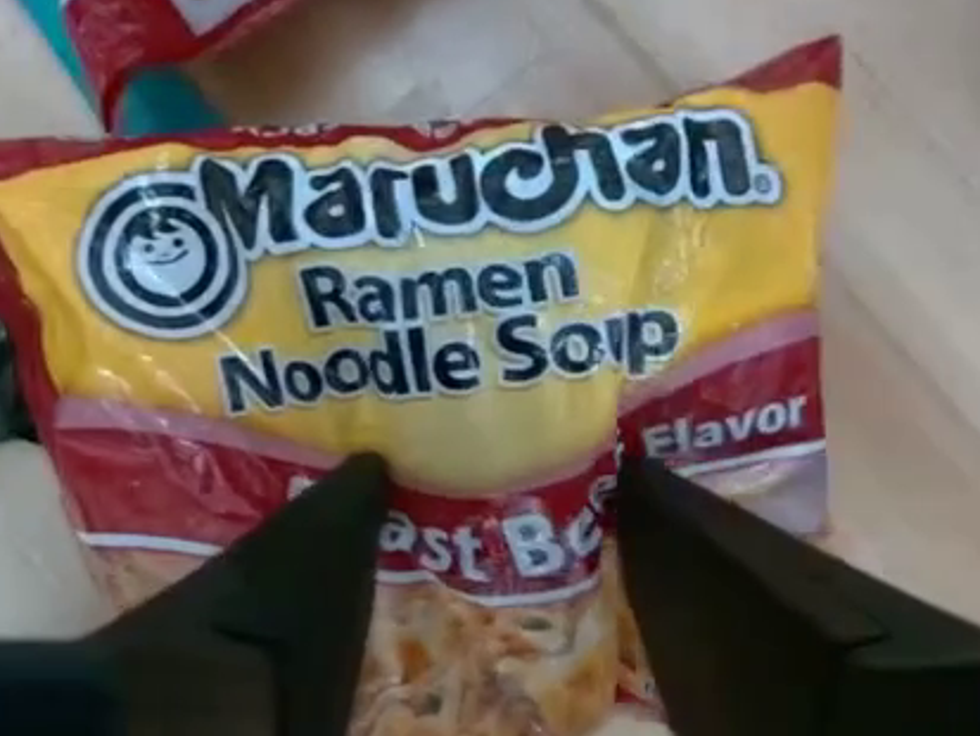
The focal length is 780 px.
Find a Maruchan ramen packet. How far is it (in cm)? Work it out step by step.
Pixel: (499, 300)
Edge pixels: (63, 480), (820, 389)
Size in the image = sqrt((820 - 63)**2 + (480 - 389)**2) = 762 px
True size ~ 9.5 cm
Distance = focal length * true size / size in the image = 780 * 9.5 / 762 = 9.7 cm
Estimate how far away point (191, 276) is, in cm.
9.1
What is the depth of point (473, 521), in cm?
9.3
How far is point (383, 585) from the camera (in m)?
0.095
